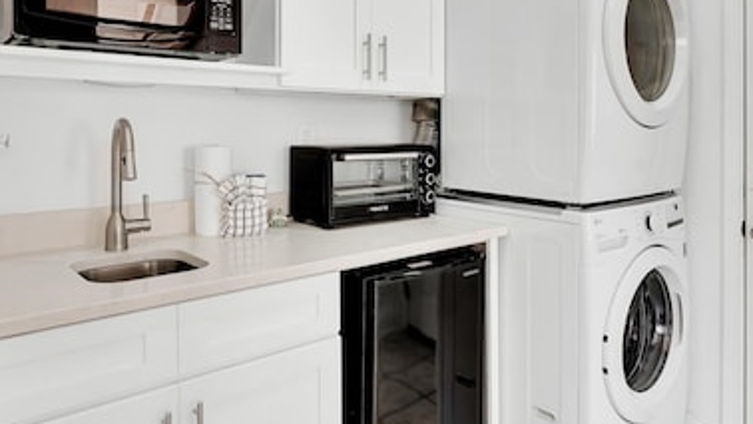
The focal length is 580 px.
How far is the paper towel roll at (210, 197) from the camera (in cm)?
189.8
